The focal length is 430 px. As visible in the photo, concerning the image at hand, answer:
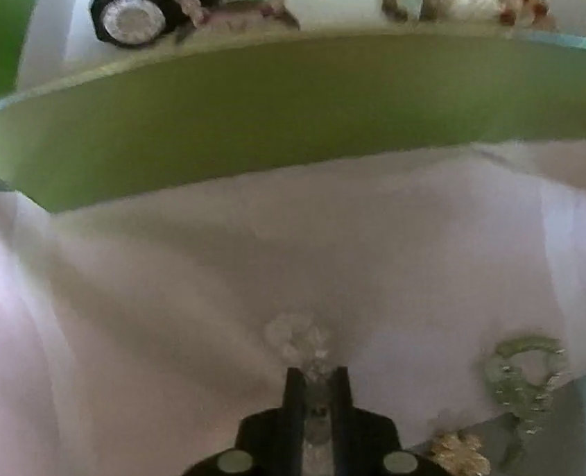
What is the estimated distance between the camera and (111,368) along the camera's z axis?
13.6 cm

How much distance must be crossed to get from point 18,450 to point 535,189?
0.24 m

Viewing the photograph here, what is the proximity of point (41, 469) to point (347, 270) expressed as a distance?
5.49 inches

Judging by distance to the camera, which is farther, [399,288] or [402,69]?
[399,288]

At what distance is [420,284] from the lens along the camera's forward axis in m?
0.15

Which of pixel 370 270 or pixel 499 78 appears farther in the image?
pixel 370 270

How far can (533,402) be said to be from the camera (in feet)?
0.45

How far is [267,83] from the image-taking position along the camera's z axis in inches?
4.24

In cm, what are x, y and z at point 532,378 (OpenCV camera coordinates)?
(9.3, 5.3, 14.0)

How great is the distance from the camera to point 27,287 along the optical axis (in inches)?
5.57

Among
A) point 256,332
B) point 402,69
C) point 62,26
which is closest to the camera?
point 402,69

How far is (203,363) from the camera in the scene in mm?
138

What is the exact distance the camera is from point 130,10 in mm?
155

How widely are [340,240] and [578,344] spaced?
110 millimetres

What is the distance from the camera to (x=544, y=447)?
13.2 cm

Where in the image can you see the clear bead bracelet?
(298, 341)

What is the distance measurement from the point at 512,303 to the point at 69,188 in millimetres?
170

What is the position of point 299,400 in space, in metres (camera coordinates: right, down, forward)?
(0.001, 0.040, 0.100)
